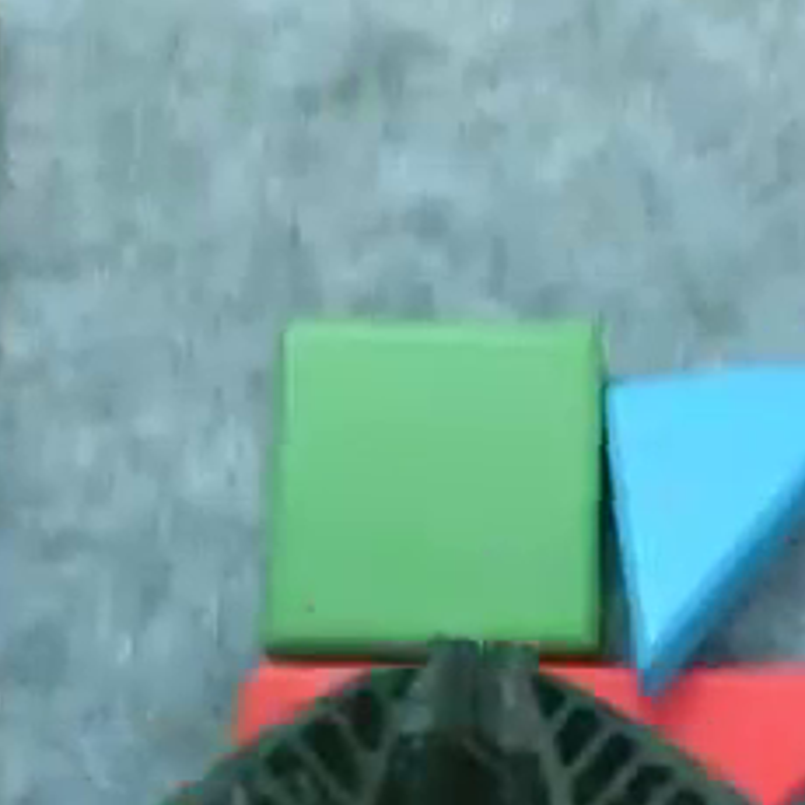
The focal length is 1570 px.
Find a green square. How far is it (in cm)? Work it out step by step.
Position in the image: (435, 442)
Endpoints: (274, 486), (600, 486)
Size in pixels = 600 − 274 = 326 px
Physical size ≈ 3.4 cm
Distance = focal length × physical size ÷ size in pixels = 1570 × 3.4 ÷ 326 = 16.4 cm
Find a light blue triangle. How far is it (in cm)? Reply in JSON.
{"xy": [729, 456], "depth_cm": 16.4}
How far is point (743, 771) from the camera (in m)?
0.158
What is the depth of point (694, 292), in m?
0.180
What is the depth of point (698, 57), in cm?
18.7
